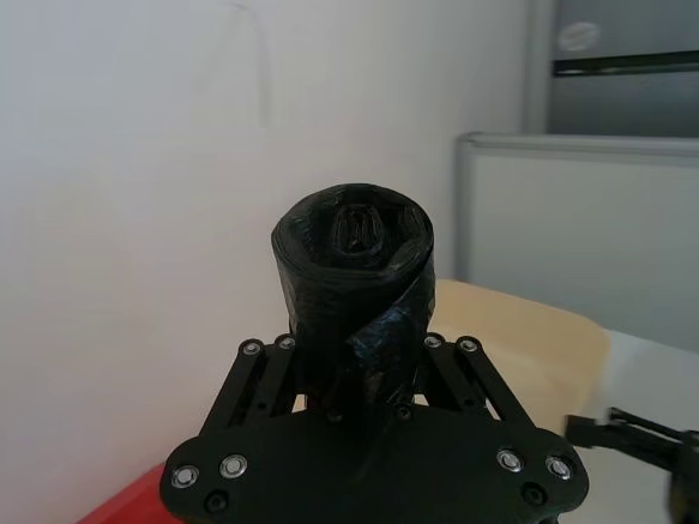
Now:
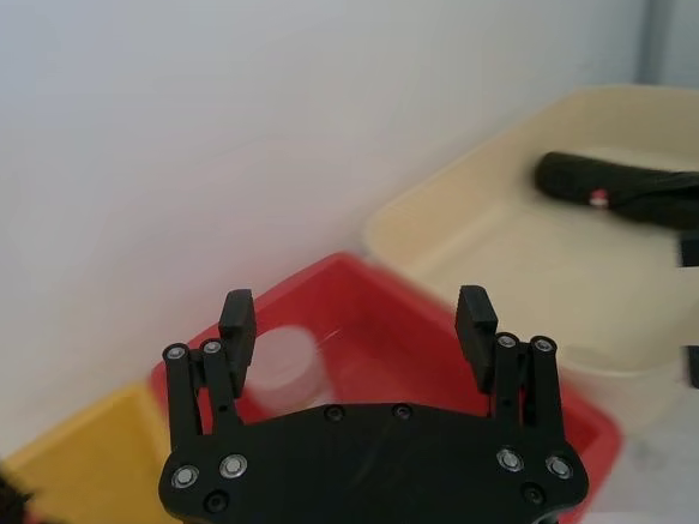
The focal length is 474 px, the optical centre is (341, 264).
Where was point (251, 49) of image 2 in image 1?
[121, 256]
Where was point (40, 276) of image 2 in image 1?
out of view
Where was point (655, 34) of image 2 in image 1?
[462, 237]
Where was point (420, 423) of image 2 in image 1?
on the gripper
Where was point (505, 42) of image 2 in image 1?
hidden
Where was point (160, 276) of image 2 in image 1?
out of view
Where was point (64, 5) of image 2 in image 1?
out of view
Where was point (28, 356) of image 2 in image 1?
out of view
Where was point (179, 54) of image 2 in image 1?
[47, 264]
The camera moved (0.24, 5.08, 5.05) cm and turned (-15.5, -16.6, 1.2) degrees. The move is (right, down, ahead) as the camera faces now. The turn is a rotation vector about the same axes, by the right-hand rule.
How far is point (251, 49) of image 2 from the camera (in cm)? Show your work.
Match in image 1: (121, 256)
Lens distortion: small
With the camera's turn undone = (121, 256) rotated by (15.5, 16.6, -1.2) degrees = (266, 133)
Disparity in y = 133 - 49 = 84 px
Pixels from centre = 133 - 264 = -131 px
Depth = (focal length * move down - pixels from centre * move ahead) / disparity = (474 * 5.08 - (-131) * 5.05) / 84 = (2407.92 - (-661.55)) / 84 = 3069.47 / 84 = 36.5 cm
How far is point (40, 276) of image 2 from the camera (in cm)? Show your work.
Match in image 1: out of view, so can't triangulate
Depth ~ 31.9 cm
